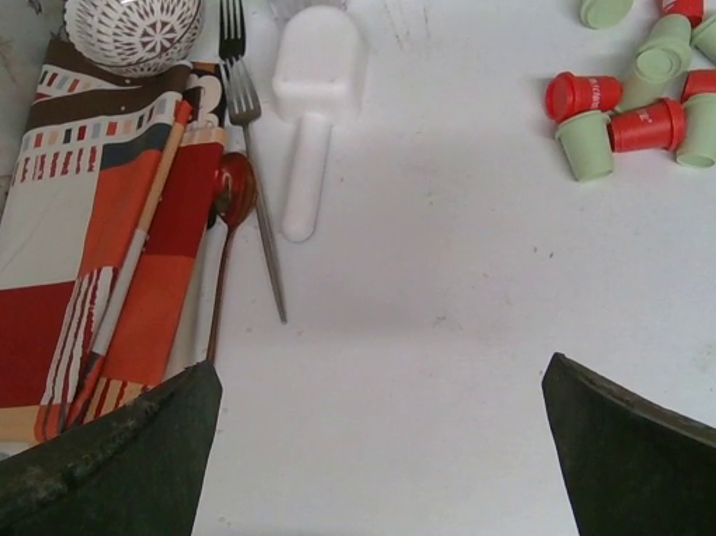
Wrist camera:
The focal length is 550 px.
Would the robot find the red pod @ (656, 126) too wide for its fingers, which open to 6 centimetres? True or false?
false
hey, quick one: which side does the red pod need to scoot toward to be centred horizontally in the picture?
left
